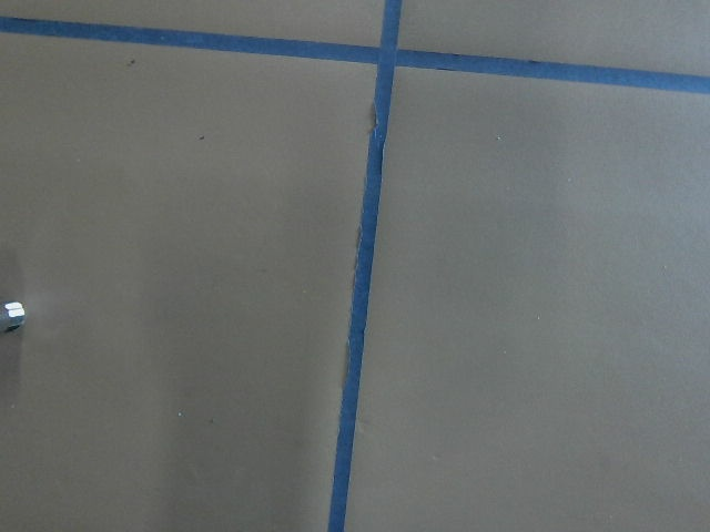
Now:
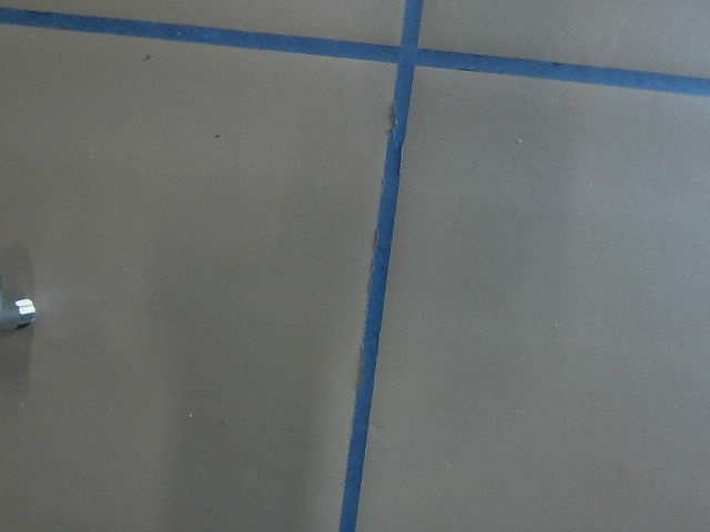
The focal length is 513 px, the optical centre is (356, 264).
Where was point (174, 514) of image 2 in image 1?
[165, 513]
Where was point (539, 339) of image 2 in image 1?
[522, 333]
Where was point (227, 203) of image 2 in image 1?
[213, 204]
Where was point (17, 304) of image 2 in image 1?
[6, 307]
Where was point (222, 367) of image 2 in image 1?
[210, 366]
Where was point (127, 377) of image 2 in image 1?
[116, 377]
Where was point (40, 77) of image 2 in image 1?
[26, 82]
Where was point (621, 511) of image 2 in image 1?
[606, 501]
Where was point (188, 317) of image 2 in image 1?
[175, 317]
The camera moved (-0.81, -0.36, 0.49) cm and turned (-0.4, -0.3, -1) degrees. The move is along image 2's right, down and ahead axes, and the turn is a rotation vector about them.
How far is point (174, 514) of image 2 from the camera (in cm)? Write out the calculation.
Same point in image 1: (165, 513)
Lens distortion: small
Without the rotation = (165, 513) rotated by (0.4, 0.3, 1) degrees = (164, 505)
Parallax in x = 164 - 174 = -10 px
Pixels from centre = 164 - 356 = -192 px
Depth = (focal length * move right - pixels from centre * move ahead) / parallax = (513 * (-0.81) - (-192) * 0.49) / (-10) = (-415.53 - (-94.08)) / (-10) = -321.45 / (-10) = 32.1 cm
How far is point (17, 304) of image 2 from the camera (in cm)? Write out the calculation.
Same point in image 1: (6, 307)
Lens distortion: small
Without the rotation = (6, 307) rotated by (0.4, 0.3, 1) degrees = (9, 297)
Parallax in x = 9 - 17 = -8 px, too small to triangulate
Depth by eye ≈ 31.8 cm
